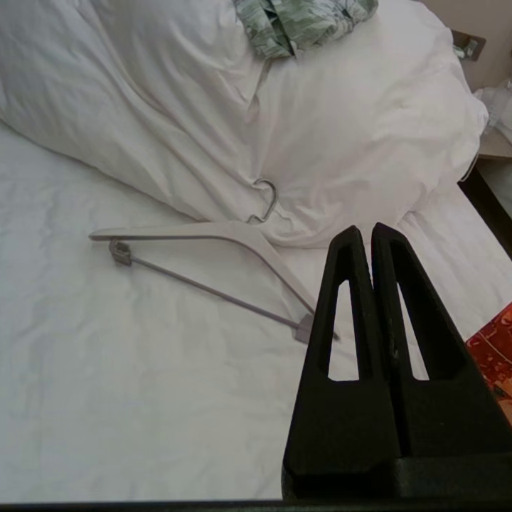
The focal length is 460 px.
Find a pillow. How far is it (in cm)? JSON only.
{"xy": [191, 114], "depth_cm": 78.5}
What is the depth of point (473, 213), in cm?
120.7
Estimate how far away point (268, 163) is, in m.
0.832
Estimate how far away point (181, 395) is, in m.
0.632
